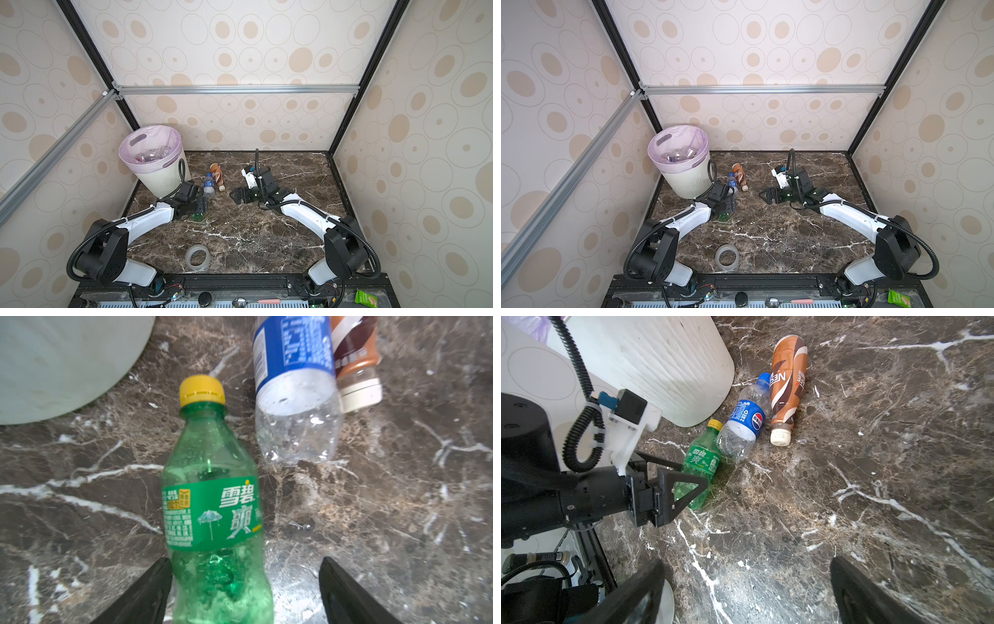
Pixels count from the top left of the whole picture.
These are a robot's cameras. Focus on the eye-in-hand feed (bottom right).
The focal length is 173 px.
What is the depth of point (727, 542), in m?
0.286
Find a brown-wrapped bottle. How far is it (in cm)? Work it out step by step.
Location: (787, 383)
Edges: (770, 389), (801, 392)
Size in pixels = sqrt((801 - 770)**2 + (392 - 389)**2) = 31 px
Actual size ~ 5.1 cm
Distance = focal length * actual size / size in pixels = 173 * 5.1 / 31 = 28.5 cm
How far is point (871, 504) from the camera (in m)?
0.214
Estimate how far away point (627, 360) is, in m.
0.261
